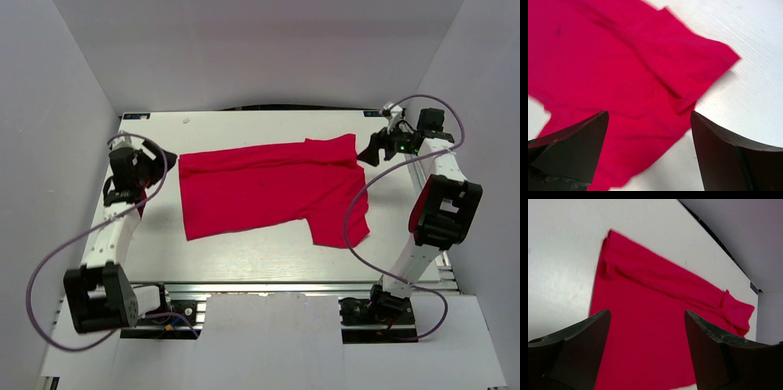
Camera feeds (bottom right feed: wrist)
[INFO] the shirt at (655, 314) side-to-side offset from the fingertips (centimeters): right 1.2
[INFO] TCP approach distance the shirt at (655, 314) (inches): 4.9
